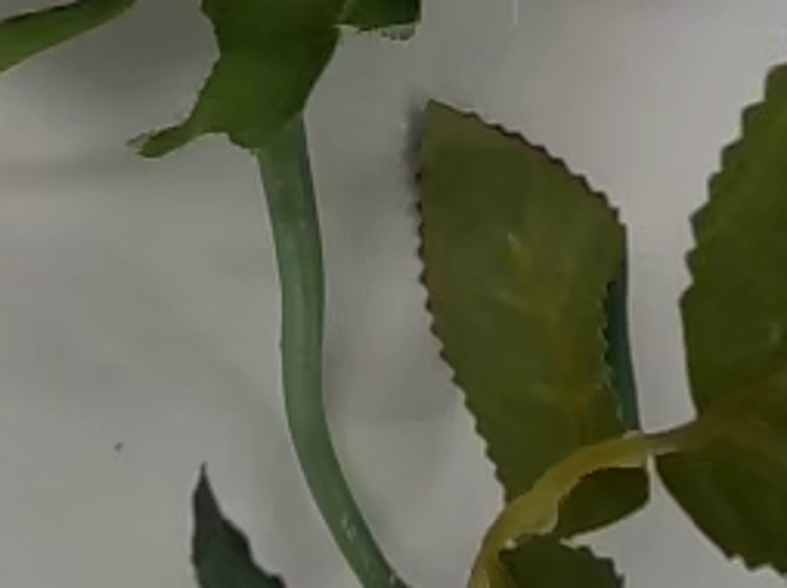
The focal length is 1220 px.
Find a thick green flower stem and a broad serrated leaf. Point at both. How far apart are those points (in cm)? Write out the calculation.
Thick green flower stem: at (289, 171), depth: about 14.4 cm
Broad serrated leaf: at (522, 273), depth: about 14.1 cm
Offset in the image plane: about 2.9 cm
Depth offset = 14.4 - 14.1 = 0.3 cm
Straight-line distance = sqrt(offset in the image plane^2 + depth offset^2) = sqrt(2.9^2 + 0.3^2) = 2.9 cm
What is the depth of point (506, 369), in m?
0.143
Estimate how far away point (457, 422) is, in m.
0.152
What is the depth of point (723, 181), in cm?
9.7
